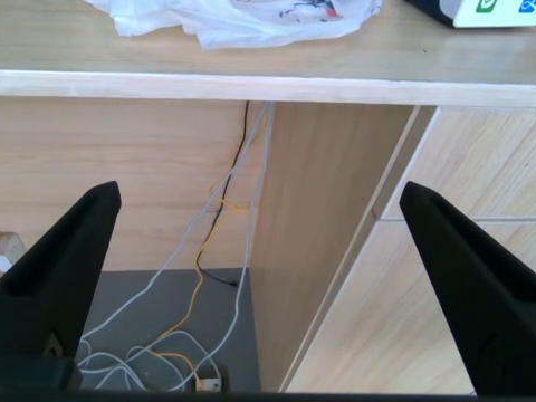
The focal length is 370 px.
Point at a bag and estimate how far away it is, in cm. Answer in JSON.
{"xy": [230, 22], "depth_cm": 24.3}
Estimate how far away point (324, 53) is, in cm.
24.1
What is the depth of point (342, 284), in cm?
46.0
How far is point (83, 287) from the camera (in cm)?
9.8
